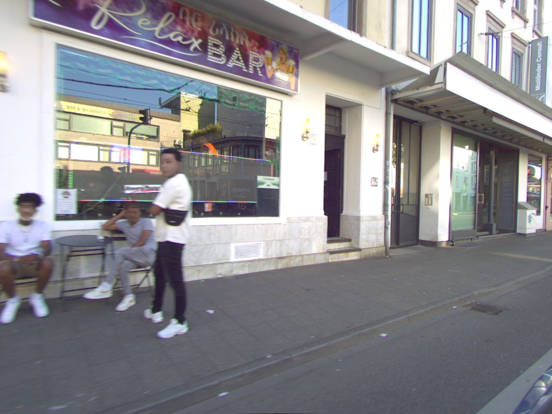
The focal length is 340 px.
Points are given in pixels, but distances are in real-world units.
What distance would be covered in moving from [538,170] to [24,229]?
1956cm

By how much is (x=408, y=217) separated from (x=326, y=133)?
4.58 metres

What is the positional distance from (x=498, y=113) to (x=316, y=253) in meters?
6.49

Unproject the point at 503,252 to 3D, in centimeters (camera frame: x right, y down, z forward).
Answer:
(631, 121, 947)

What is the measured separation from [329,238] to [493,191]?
29.0 ft

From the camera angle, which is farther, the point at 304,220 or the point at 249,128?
the point at 249,128

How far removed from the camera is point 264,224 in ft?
20.1

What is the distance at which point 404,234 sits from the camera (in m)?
10.7

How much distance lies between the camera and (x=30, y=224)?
3683 millimetres

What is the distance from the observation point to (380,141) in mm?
8126

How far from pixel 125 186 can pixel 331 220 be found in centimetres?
499

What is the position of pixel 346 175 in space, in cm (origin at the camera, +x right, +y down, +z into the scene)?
(168, -71, 814)

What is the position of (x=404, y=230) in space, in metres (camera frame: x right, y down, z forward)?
(4.03, 0.70, 10.72)

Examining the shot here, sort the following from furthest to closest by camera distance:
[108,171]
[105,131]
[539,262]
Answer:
[105,131], [539,262], [108,171]

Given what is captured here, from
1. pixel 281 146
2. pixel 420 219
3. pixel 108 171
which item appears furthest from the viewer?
pixel 420 219

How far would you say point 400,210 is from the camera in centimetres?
963

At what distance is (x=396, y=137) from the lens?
31.7 feet

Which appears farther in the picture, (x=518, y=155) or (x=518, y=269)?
(x=518, y=155)

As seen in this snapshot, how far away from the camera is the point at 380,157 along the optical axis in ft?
26.6

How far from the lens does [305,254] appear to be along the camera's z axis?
22.1ft

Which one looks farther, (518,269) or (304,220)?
(518,269)

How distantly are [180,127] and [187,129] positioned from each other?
1.08 feet

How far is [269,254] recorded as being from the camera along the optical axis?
6.20 m
